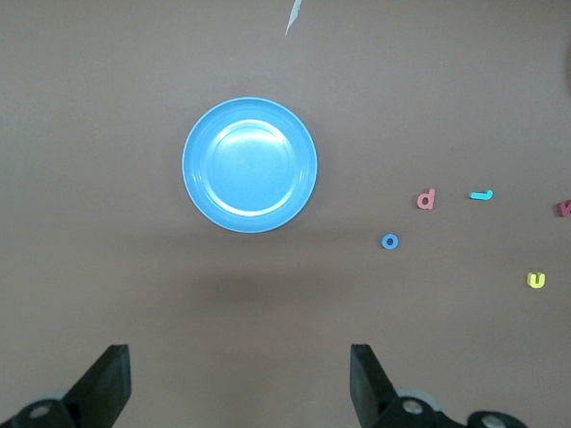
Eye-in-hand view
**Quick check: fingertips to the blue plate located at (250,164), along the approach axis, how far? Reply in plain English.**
16.3 in from the fingertips.

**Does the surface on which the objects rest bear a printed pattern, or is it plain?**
The surface is plain, without any printed pattern.

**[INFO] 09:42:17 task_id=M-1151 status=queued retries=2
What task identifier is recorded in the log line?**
M-1151

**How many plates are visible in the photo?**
One plate

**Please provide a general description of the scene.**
A round blue plate rests on a plain grey-brown surface, with several small, colourful letter-shaped pieces scattered to its right. Two dark gripper fingers are visible along the lower edge of the view.

